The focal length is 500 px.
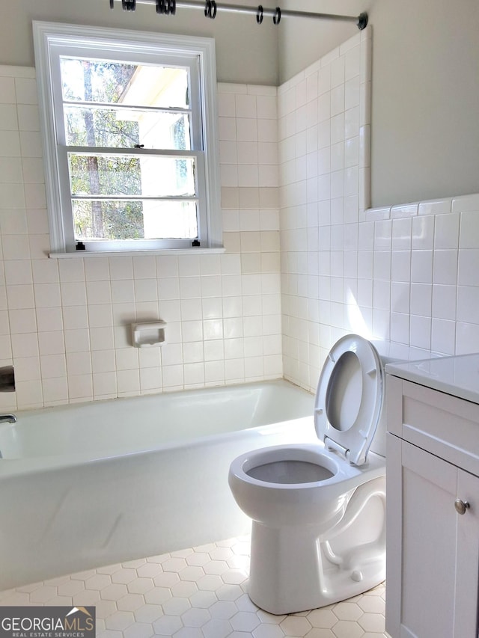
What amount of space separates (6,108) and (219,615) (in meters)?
2.37

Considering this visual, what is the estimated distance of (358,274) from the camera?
7.13 ft

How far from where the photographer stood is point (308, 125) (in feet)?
8.21

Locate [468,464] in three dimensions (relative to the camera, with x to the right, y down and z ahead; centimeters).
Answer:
(49, 31, 107)

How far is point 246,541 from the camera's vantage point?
7.09ft

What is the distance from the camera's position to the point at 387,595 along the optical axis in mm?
1383

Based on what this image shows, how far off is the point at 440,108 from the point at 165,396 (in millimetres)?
1881

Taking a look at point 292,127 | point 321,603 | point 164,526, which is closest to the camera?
point 321,603

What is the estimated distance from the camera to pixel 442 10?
1632mm

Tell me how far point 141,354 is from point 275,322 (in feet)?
2.67

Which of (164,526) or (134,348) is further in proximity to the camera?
(134,348)

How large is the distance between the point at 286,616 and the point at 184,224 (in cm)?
195

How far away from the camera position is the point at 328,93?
2.30 meters

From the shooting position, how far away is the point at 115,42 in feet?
8.16

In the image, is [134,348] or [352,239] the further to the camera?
[134,348]

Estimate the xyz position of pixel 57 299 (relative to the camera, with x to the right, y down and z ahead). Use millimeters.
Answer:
(-931, -99, 2535)

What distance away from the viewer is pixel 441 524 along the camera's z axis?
3.81 feet

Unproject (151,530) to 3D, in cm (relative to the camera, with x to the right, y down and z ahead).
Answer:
(-36, 88, 205)

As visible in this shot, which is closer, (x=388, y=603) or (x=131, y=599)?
(x=388, y=603)

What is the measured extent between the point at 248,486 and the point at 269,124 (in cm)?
203

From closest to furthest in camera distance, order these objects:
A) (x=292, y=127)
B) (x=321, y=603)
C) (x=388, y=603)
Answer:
1. (x=388, y=603)
2. (x=321, y=603)
3. (x=292, y=127)

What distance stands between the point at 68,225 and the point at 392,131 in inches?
63.6

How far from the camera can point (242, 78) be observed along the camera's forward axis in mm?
2738
